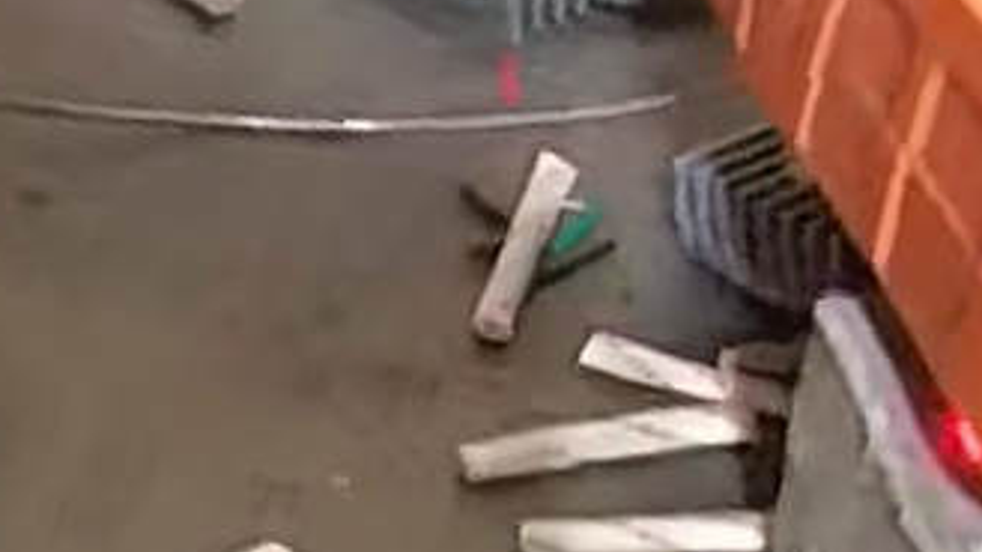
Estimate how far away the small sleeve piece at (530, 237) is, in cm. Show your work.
Edges: (562, 155), (483, 345)
Actual size ≈ 2.5 cm
Apparent size = √((562 − 483)² + (345 − 155)²) = 206 px
Focal length ≈ 2060 px
Depth = focal length × actual size ÷ apparent size = 2060 × 2.5 ÷ 206 = 25.0 cm
